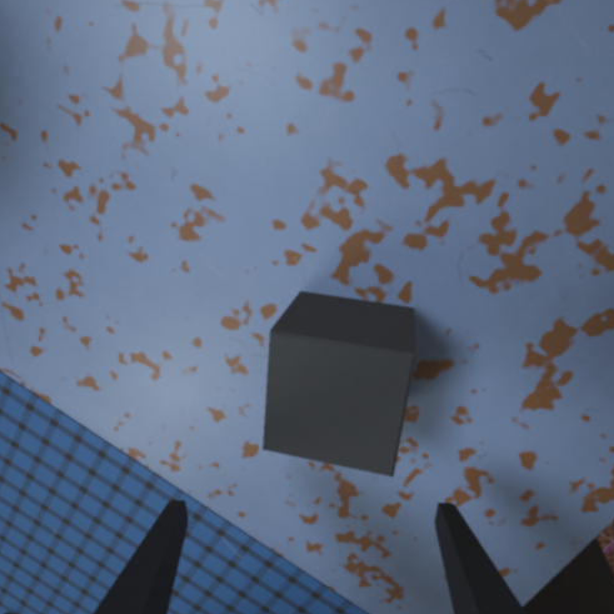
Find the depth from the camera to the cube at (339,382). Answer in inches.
4.2 in

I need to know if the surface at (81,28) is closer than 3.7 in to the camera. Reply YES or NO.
NO

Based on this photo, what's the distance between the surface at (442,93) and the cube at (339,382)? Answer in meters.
0.077 m

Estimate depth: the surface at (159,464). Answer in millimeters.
174 mm

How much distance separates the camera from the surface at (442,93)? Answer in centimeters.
11.4 cm

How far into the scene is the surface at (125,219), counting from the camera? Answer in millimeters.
144 mm

